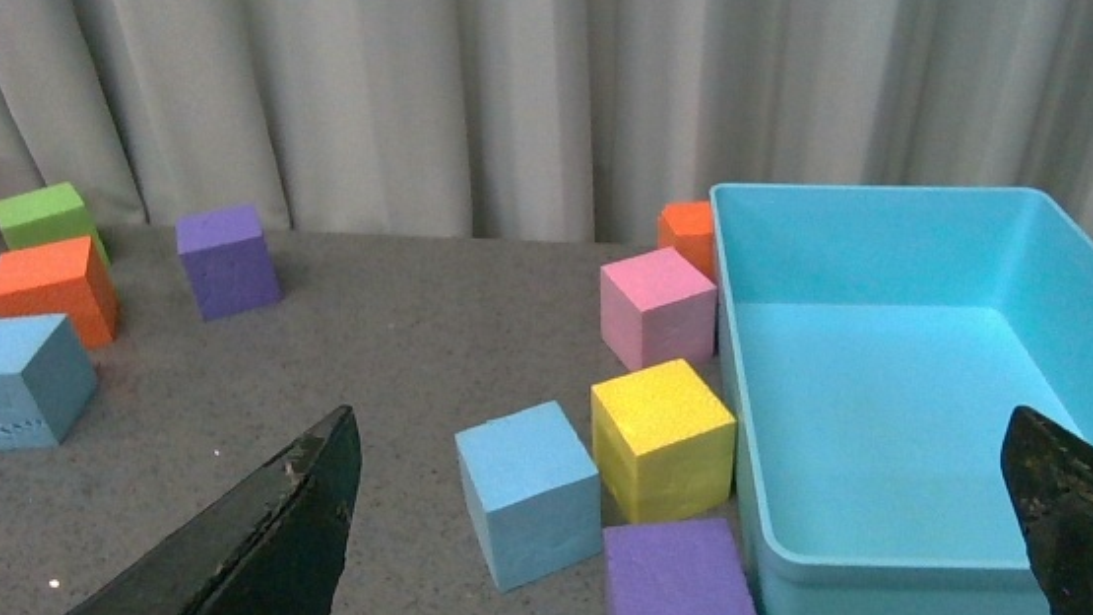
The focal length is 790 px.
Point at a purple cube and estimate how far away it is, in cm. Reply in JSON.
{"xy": [676, 596], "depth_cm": 33.1}
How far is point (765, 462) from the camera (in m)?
0.473
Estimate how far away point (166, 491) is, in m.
0.458
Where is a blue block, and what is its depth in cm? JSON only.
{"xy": [528, 474], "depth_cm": 38.9}
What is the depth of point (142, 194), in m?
0.738
